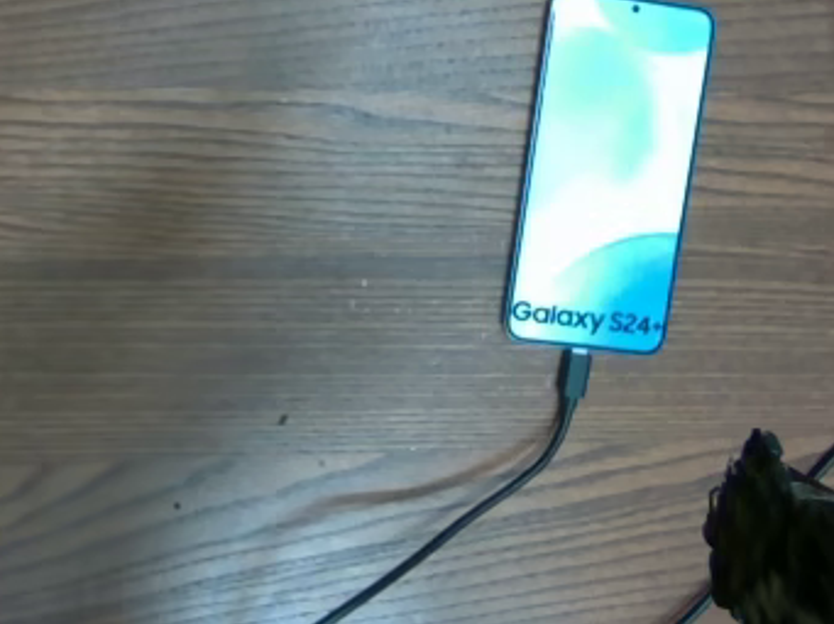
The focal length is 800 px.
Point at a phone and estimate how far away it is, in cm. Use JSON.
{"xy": [629, 45], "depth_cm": 35.1}
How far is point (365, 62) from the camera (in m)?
0.35
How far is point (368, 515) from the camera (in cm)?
36.8
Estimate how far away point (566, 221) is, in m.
0.36
